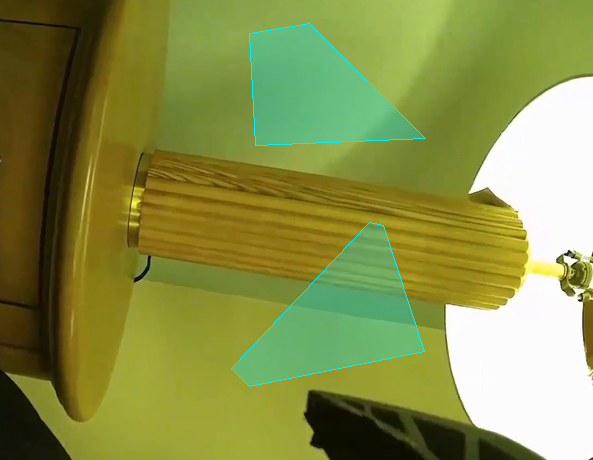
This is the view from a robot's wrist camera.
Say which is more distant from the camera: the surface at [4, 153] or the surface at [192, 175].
Comparing the surface at [4, 153] with the surface at [192, 175], the object at greater depth is the surface at [192, 175].
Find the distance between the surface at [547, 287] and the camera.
The camera is separated from the surface at [547, 287] by 68.2 cm.
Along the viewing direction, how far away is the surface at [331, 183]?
The surface at [331, 183] lies at roughly 58.9 cm from the camera.
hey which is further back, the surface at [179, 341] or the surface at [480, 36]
Between the surface at [179, 341] and the surface at [480, 36], the greater distance from the camera belongs to the surface at [179, 341].
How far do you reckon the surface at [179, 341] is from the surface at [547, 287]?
The distance of the surface at [179, 341] from the surface at [547, 287] is about 92.1 cm.
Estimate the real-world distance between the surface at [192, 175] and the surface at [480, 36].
Measured in 3D, the distance from the surface at [192, 175] to the surface at [480, 36] is 51.4 cm.
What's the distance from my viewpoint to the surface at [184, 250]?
The surface at [184, 250] has a depth from the camera of 55.8 cm.
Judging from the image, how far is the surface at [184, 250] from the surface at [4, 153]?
The real-world distance between the surface at [184, 250] and the surface at [4, 153] is approximately 26.5 cm.
